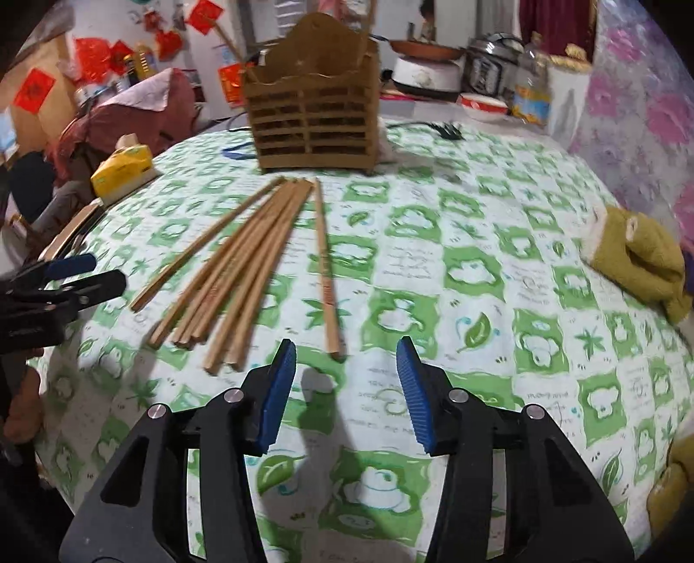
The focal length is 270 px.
**Question:** Check whether the distance from the camera to point (307, 435) is below 8 cm.
(A) Yes (B) No
**Answer:** (B) No

**Question:** Check whether the distance from the camera to point (553, 391) is below 4 cm.
(A) Yes (B) No
**Answer:** (B) No

**Question:** Check whether the distance from the camera to point (537, 418) is below 10 cm.
(A) Yes (B) No
**Answer:** (A) Yes

